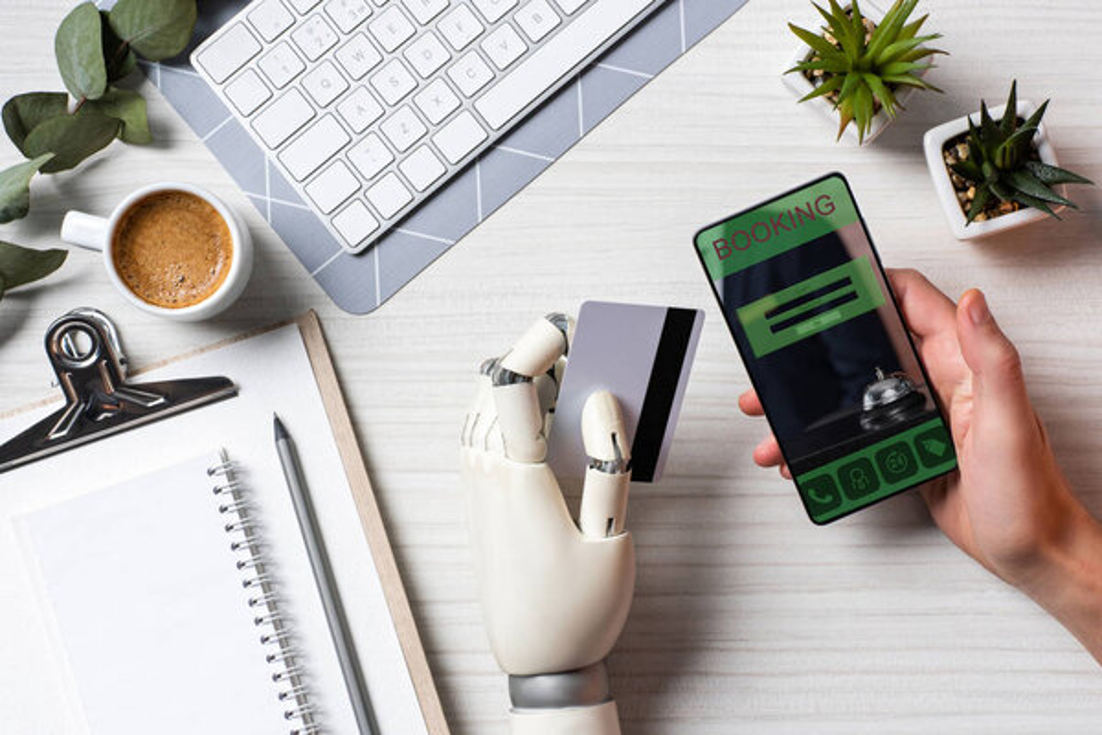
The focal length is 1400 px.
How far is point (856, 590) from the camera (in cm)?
67.0
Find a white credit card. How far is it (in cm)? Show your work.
Pixel: (627, 375)
Opposite edges: (579, 476), (660, 307)
Apparent span = sqrt((660 - 579)**2 + (476 - 307)**2) = 187 px
Physical span ~ 8.5 cm
Distance = focal length * physical span / apparent span = 1400 * 8.5 / 187 = 63.6 cm
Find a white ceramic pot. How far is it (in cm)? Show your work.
Pixel: (950, 193)
Opposite edges: (970, 116), (990, 234)
Apparent span = sqrt((990 - 970)**2 + (234 - 116)**2) = 120 px
Physical span ~ 5.6 cm
Distance = focal length * physical span / apparent span = 1400 * 5.6 / 120 = 65.3 cm
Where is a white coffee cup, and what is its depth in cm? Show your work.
Pixel: (107, 236)
Opposite edges: (63, 221), (248, 276)
Apparent span = sqrt((248 - 63)**2 + (276 - 221)**2) = 193 px
Physical span ~ 9.0 cm
Distance = focal length * physical span / apparent span = 1400 * 9.0 / 193 = 65.3 cm
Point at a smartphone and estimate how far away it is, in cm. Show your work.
Pixel: (827, 350)
Opposite edges: (764, 203), (886, 497)
Apparent span = sqrt((886 - 764)**2 + (497 - 203)**2) = 318 px
Physical span ~ 14.7 cm
Distance = focal length * physical span / apparent span = 1400 * 14.7 / 318 = 64.7 cm
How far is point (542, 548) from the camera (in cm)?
61.4
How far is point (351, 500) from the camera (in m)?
0.67
